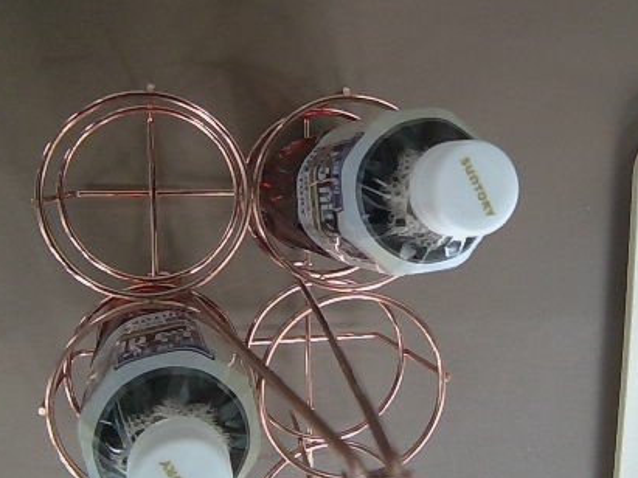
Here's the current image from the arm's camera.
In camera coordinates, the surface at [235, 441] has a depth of 25.2 centimeters.
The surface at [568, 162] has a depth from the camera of 45.3 centimeters.
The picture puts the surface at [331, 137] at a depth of 32.3 centimeters.
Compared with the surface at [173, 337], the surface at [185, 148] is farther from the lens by 11.9 centimeters.
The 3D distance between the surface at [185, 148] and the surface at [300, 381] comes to 15.8 centimeters.
